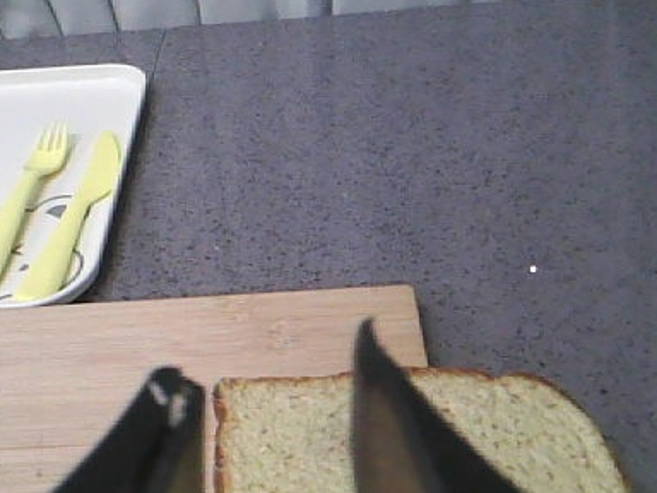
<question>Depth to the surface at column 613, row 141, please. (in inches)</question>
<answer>About 21.0 in.</answer>
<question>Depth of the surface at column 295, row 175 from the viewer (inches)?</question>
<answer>About 20.3 in.</answer>
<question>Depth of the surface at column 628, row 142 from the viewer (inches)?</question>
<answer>About 20.9 in.</answer>
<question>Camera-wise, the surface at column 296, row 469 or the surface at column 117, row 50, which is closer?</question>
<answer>The surface at column 296, row 469.</answer>
